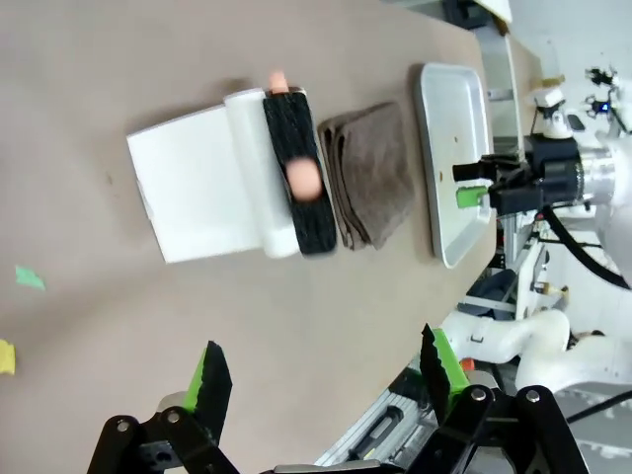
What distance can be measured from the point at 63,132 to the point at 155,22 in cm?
11.6

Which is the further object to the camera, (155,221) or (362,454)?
(362,454)

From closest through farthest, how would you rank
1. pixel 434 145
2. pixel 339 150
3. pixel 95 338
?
1. pixel 95 338
2. pixel 339 150
3. pixel 434 145

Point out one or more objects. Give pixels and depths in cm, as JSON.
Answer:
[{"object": "scraps", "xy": [30, 279], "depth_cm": 18.5}, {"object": "cloth", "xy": [375, 173], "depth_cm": 44.1}]

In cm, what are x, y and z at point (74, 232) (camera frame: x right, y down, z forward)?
(-17.4, -1.6, 20.8)

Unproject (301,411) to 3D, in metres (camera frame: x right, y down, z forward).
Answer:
(-0.026, 0.192, 0.411)

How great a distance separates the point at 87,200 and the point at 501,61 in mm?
3657

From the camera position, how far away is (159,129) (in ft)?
0.732

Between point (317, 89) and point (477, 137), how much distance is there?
0.513 metres

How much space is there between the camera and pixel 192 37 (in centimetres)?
24.8

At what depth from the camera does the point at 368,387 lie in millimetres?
521

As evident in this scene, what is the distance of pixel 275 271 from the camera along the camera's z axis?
35.4 centimetres

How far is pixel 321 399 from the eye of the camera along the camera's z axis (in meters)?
0.437

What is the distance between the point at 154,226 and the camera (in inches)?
9.98

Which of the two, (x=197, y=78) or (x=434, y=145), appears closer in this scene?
(x=197, y=78)

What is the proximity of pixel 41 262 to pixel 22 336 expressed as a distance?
5.6 centimetres

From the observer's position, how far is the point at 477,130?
0.719m

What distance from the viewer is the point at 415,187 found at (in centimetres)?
54.2
